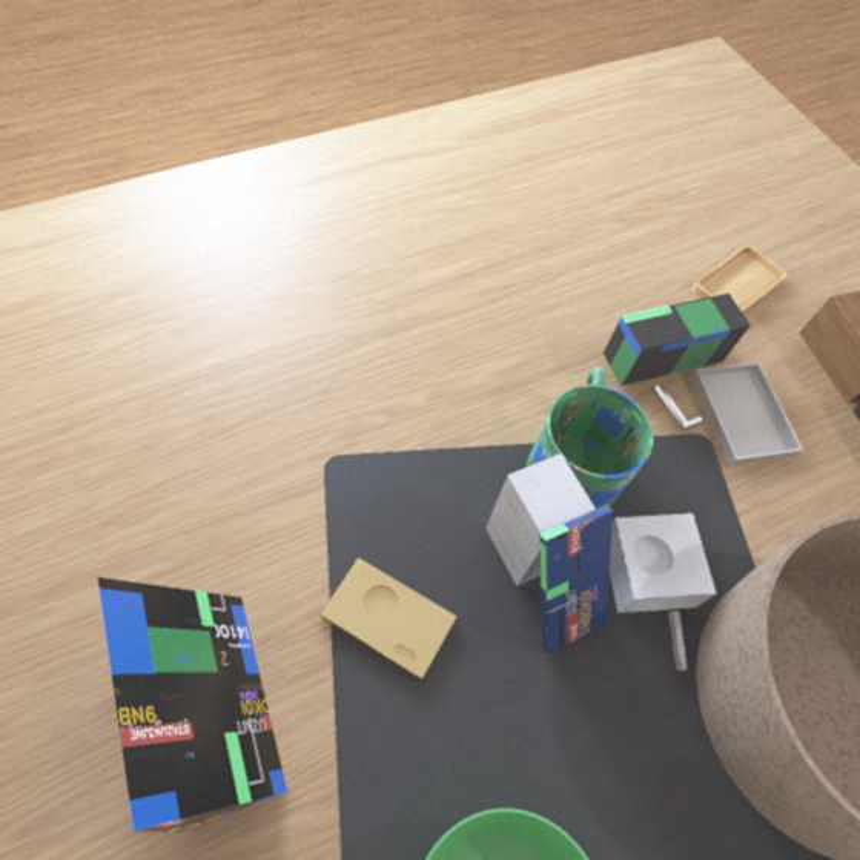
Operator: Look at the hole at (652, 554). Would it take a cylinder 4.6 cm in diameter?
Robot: no
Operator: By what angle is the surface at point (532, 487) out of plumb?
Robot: 90 deg
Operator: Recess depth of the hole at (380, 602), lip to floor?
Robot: 0.4 cm
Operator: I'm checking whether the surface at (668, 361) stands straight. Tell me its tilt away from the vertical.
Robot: 0 deg
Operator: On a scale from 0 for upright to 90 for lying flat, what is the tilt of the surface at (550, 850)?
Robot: 15 deg
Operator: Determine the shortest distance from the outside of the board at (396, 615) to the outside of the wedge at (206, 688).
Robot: 4.9 cm
